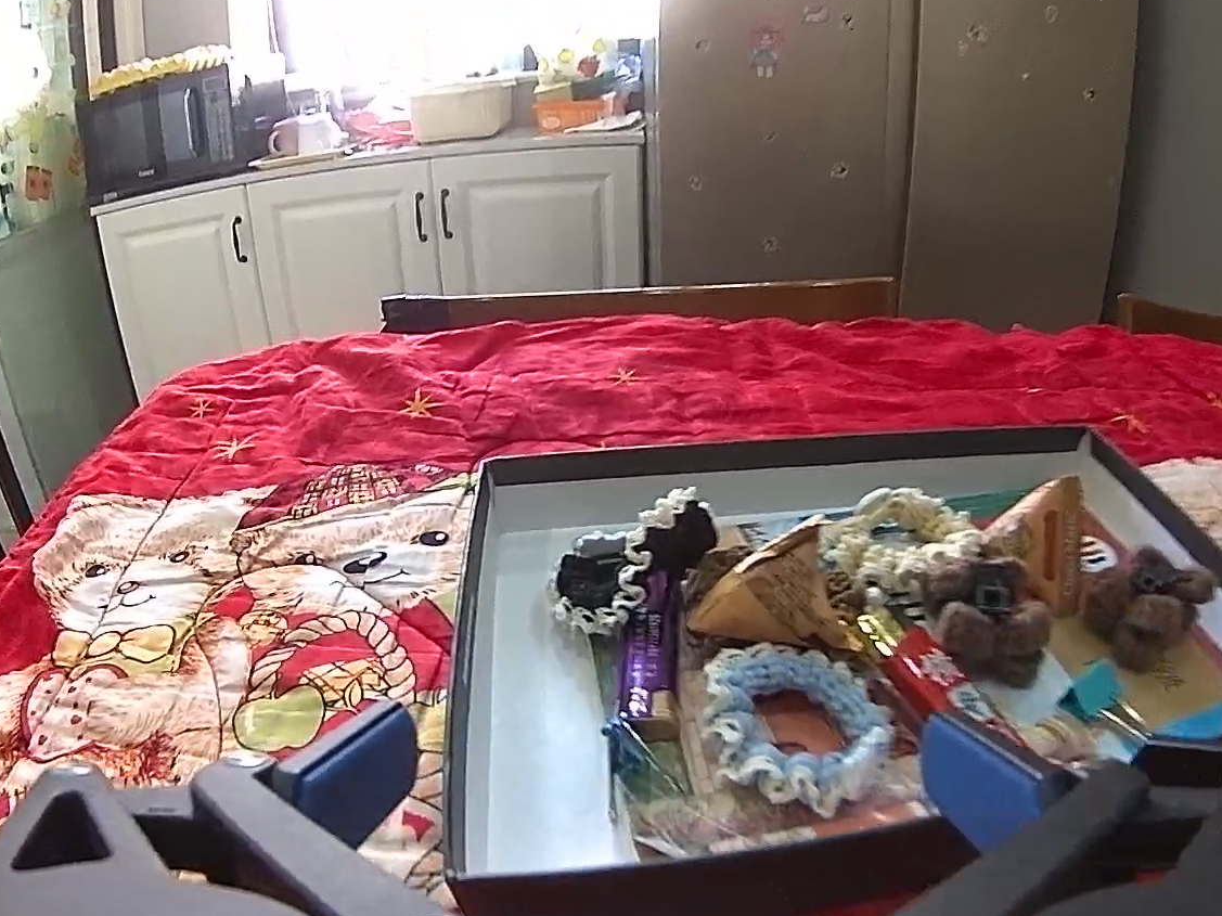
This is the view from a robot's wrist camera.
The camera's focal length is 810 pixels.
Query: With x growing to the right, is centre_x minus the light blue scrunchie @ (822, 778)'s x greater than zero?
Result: no
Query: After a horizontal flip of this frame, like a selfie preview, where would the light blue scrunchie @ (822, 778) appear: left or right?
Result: left
